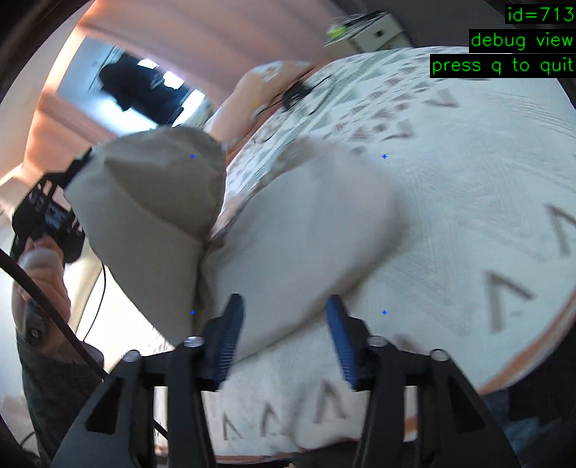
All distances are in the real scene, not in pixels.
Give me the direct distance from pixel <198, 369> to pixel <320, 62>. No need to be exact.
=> 162 cm
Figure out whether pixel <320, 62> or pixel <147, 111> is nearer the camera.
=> Pixel <320, 62>
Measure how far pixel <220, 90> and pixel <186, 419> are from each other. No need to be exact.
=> 158 cm
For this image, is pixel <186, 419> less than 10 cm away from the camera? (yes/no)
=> Yes
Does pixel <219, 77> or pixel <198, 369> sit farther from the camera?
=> Pixel <219, 77>
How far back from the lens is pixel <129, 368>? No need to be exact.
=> 6 cm
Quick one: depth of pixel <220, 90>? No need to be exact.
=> 118 cm
